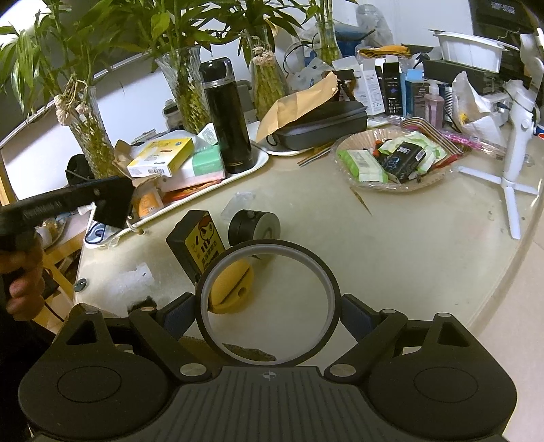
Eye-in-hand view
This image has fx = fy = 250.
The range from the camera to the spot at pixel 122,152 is 21.4 inches.
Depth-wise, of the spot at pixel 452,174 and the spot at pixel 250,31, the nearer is the spot at pixel 452,174.
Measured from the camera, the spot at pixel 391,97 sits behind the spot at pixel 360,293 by 12.1 inches.
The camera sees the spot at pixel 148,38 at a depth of 15.2 inches.
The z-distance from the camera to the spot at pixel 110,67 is 17.7 inches.
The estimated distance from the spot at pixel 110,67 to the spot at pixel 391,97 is 29.7 inches.
